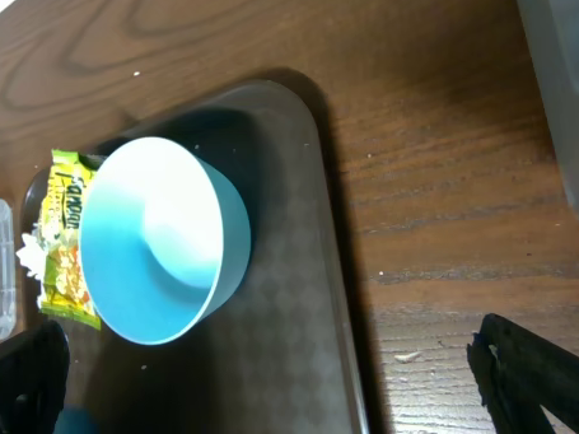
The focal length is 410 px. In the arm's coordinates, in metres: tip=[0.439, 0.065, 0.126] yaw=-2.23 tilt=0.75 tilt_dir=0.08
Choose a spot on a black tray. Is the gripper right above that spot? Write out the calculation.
Black tray: pixel (257, 374)
Going straight down, the gripper lands at: (406, 294)
Gap right in the image ≈ -0.087 m
Gap up in the image ≈ -0.054 m
Image right, in the arm's axes = (cos(yaw), sin(yaw)) = (cos(-2.23), sin(-2.23)) = (-0.612, -0.790)
Image up, in the arm's axes = (-sin(yaw), cos(yaw)) = (0.790, -0.612)
Move = gap right × image right + gap up × image up = -0.087 × (-0.612, -0.790) + (-0.054) × (0.790, -0.612) = (0.011, 0.102) m
Goal = tip + move = (0.439, 0.065) + (0.011, 0.102) = (0.450, 0.167) m
Length of the move = √(0.011² + 0.102²) = 0.103 m
Lined up (within 0.02 m)? 0.103 ≥ 0.02, so no
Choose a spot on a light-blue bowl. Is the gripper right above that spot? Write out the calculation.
Light-blue bowl: pixel (163, 219)
Going straight down, the gripper lands at: (406, 294)
Gap right in the image ≈ -0.164 m
Gap up in the image ≈ 0.042 m
Image right, in the arm's axes = (cos(yaw), sin(yaw)) = (cos(-2.23), sin(-2.23)) = (-0.612, -0.790)
Image up, in the arm's axes = (-sin(yaw), cos(yaw)) = (0.790, -0.612)
Move = gap right × image right + gap up × image up = -0.164 × (-0.612, -0.790) + 0.042 × (0.790, -0.612) = (0.134, 0.104) m
Goal = tip + move = (0.439, 0.065) + (0.134, 0.104) = (0.573, 0.169) m
Length of the move = √(0.134² + 0.104²) = 0.170 m
Lined up (within 0.02 m)? 0.170 ≥ 0.02, so no
